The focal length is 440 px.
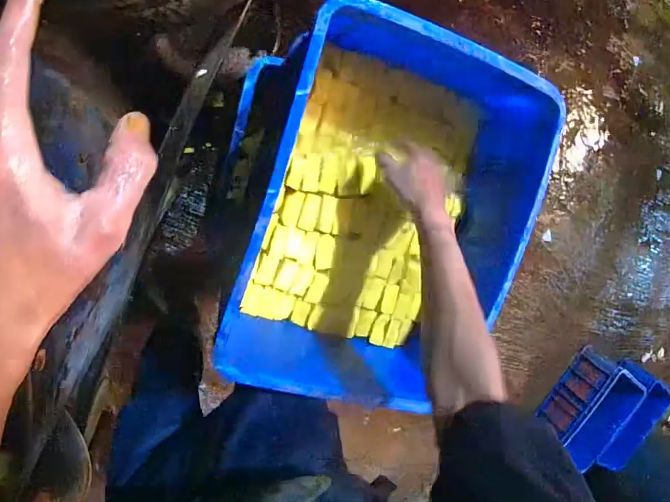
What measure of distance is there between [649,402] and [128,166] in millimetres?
2188

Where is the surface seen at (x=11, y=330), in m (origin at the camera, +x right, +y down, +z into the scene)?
(-0.128, 0.037, 0.142)

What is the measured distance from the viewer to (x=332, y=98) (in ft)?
2.059

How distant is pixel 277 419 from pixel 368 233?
0.307m

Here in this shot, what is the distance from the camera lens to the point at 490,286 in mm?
626

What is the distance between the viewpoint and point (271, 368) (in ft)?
1.874

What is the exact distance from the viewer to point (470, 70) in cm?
61.5

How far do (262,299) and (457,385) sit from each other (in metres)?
0.355

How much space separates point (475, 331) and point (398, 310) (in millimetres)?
301

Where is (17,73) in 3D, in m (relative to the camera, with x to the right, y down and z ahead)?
(-0.117, -0.064, 0.124)

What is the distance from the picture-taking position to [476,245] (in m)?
0.670

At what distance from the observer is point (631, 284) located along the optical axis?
165.2 cm

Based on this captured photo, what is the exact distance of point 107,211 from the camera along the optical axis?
155 millimetres

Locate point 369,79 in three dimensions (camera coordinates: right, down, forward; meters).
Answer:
(0.056, -0.254, 0.626)

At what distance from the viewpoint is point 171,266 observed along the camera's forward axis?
116.1 centimetres

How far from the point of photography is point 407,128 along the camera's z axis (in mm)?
669
